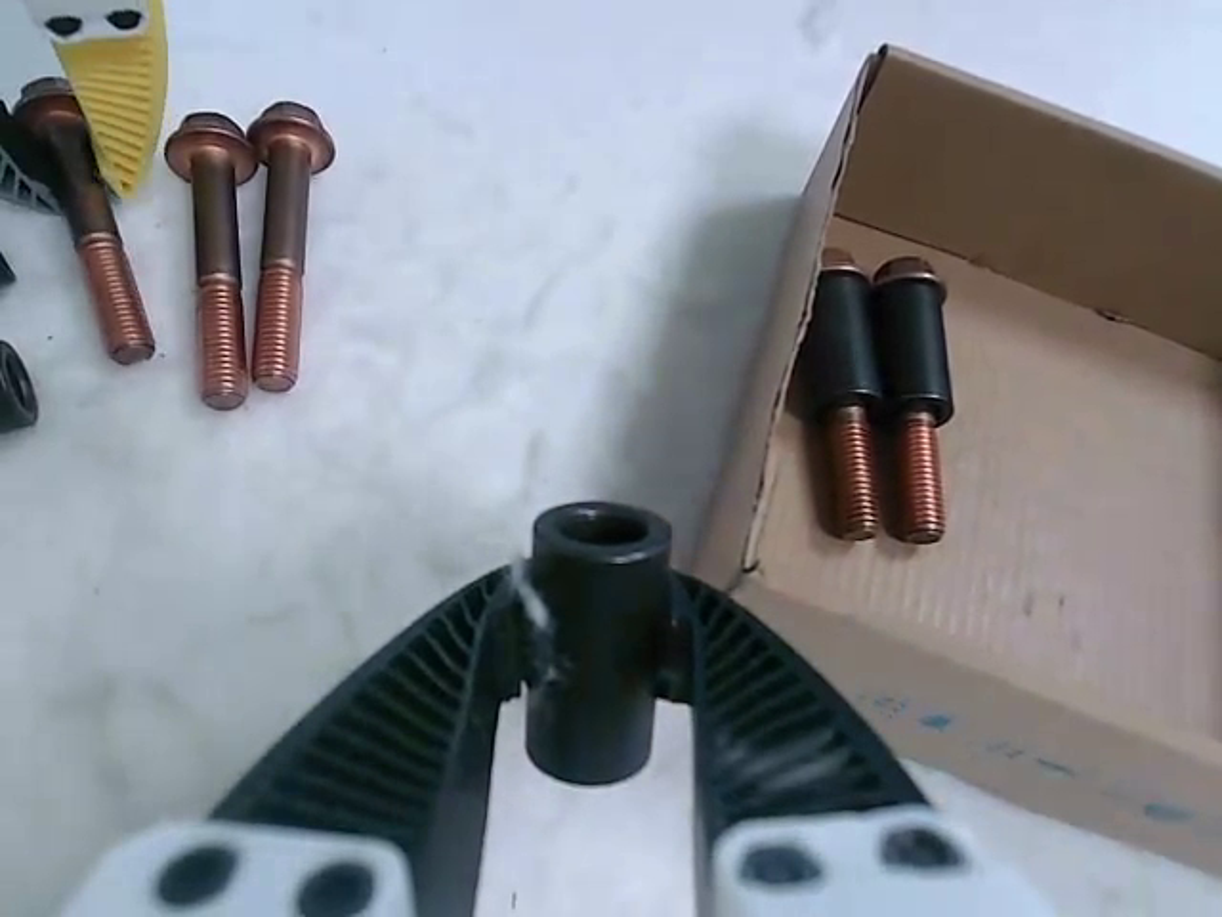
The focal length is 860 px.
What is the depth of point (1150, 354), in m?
0.252
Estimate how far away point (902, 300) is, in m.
0.218
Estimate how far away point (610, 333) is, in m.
0.222
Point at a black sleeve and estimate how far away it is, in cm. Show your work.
Location: (598, 660)
Edges: (600, 503), (600, 784)
Size in the image = 784 − 503 = 281 px
True size ≈ 4.1 cm
Distance from the camera = focal length × true size / size in the image = 860 × 4.1 / 281 = 12.5 cm
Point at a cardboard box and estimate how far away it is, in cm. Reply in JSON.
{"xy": [1070, 572], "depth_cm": 21.4}
